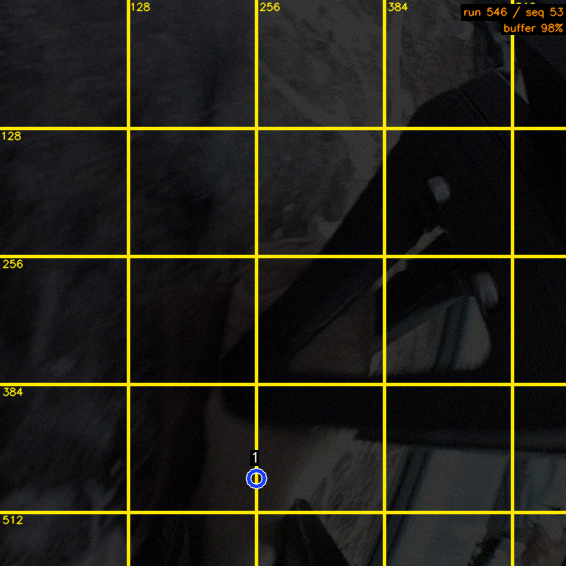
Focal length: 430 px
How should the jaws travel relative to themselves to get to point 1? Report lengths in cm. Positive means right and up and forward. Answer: 0.4, 1.3, 0.1
